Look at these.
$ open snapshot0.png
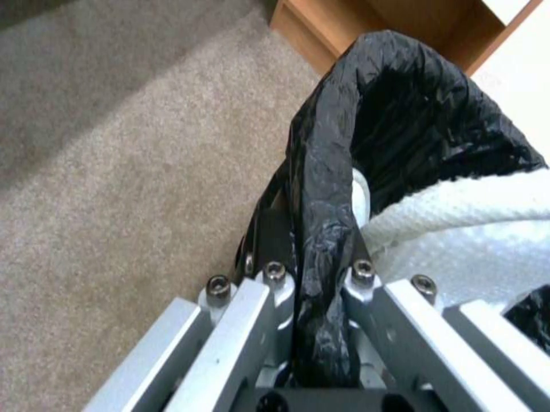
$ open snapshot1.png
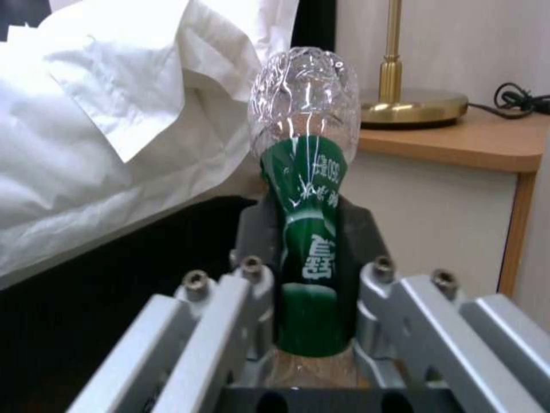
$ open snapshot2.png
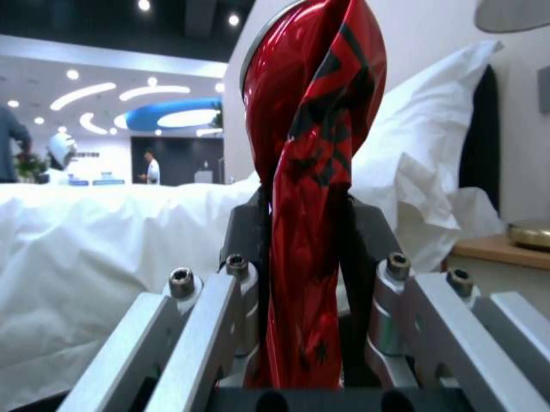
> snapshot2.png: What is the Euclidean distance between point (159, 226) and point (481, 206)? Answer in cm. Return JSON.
{"estimate_cm": 81.2}
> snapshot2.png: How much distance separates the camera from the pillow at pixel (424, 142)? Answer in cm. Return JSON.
{"estimate_cm": 74.5}
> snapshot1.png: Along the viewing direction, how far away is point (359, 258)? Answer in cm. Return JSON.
{"estimate_cm": 8.8}
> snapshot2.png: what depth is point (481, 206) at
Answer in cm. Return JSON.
{"estimate_cm": 75.3}
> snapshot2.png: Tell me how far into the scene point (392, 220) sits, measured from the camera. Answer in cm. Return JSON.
{"estimate_cm": 46.9}
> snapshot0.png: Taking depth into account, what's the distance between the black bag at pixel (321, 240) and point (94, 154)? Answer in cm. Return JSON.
{"estimate_cm": 38.3}
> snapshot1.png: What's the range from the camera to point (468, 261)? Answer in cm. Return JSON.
{"estimate_cm": 29.8}
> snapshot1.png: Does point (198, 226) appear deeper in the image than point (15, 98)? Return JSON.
{"estimate": true}
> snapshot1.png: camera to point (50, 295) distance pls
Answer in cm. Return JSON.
{"estimate_cm": 39.9}
